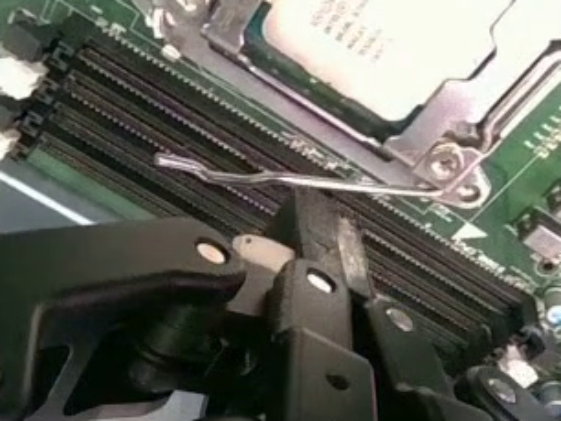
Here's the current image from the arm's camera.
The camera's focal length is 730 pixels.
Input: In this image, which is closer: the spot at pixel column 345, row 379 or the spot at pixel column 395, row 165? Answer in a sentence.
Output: Between the spot at pixel column 395, row 165 and the spot at pixel column 345, row 379, the nearer to the camera turns out to be the spot at pixel column 345, row 379.
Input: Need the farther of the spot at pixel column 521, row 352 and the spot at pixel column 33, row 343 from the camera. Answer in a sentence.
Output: Comparing how far the spot at pixel column 521, row 352 and the spot at pixel column 33, row 343 are from the camera, the farther is the spot at pixel column 521, row 352.
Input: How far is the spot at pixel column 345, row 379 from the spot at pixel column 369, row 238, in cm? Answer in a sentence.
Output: The actual distance between the spot at pixel column 345, row 379 and the spot at pixel column 369, row 238 is close to 10.2 centimeters.
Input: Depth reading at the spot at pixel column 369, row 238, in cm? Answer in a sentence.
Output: The distance between the camera and the spot at pixel column 369, row 238 comes out to 19.6 centimeters.
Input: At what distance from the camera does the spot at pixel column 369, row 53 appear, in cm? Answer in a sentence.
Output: The distance from the camera to the spot at pixel column 369, row 53 is 16.0 centimeters.
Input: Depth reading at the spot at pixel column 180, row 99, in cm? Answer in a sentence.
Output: Seen from the camera, the spot at pixel column 180, row 99 lies at a depth of 18.0 centimeters.
